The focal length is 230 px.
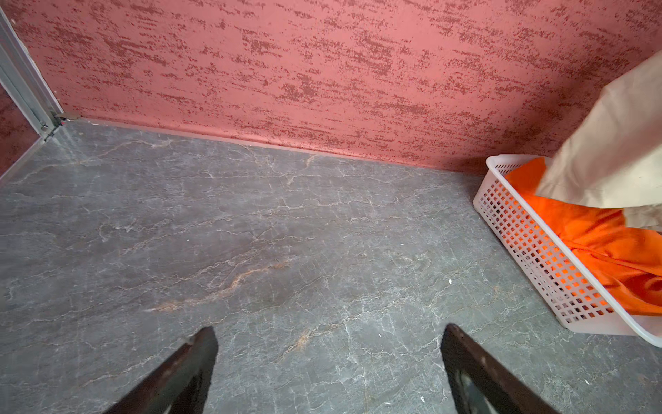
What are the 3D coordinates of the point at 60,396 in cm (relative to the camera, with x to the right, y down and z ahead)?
(-24.7, 16.4, 21.4)

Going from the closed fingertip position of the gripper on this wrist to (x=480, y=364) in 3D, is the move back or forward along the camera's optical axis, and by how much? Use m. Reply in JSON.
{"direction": "back", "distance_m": 0.023}

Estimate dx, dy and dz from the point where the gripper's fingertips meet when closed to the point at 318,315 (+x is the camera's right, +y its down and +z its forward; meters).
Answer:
(-0.013, 0.088, 0.222)

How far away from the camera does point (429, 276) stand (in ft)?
1.32

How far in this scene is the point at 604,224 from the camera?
48.4 centimetres

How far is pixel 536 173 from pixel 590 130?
0.485ft

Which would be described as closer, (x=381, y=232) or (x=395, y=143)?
(x=381, y=232)

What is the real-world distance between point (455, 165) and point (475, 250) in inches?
10.36

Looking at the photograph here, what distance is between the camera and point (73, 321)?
24.7cm

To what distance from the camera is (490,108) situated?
0.52 meters

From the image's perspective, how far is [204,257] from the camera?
1.059ft

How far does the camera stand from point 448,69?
442mm

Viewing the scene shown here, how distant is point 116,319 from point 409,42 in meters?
0.55

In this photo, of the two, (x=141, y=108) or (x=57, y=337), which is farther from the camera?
(x=141, y=108)

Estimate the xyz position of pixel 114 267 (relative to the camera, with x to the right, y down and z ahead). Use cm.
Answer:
(-26.4, 7.1, 28.7)

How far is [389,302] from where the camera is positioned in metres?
0.35

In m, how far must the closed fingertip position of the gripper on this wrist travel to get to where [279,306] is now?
0.24

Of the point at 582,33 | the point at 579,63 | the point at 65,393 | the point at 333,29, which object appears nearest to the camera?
the point at 65,393

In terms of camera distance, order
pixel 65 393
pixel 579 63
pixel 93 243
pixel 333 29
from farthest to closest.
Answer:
pixel 579 63, pixel 333 29, pixel 93 243, pixel 65 393

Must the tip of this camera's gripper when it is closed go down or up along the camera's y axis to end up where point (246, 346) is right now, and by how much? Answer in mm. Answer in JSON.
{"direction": "down", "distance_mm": 104}

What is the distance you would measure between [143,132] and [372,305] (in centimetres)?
48.9

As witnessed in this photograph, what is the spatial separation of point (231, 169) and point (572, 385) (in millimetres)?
636

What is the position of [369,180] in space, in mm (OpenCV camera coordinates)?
(90, -51, 513)

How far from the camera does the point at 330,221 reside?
1.366ft

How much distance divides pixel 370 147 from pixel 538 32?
34.8 cm

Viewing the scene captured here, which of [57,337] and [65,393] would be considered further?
[57,337]

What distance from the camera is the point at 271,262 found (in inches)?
13.52
